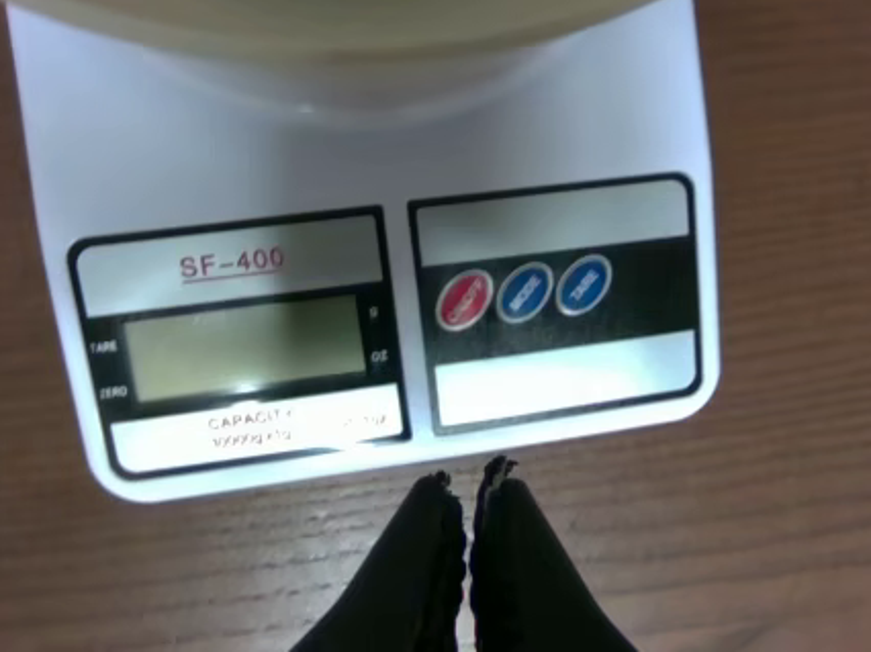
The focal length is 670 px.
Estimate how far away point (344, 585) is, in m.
0.172
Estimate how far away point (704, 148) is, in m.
0.159
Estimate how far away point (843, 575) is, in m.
0.189
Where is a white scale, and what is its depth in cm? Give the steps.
Position in the image: (358, 297)
Edge pixels: (45, 259), (709, 185)
Size in the image = √((709 - 45)² + (259 - 185)²) = 668 px
Actual size ≈ 15.1 cm
Depth = focal length · actual size / size in the image = 670 · 15.1 / 668 = 15.1 cm
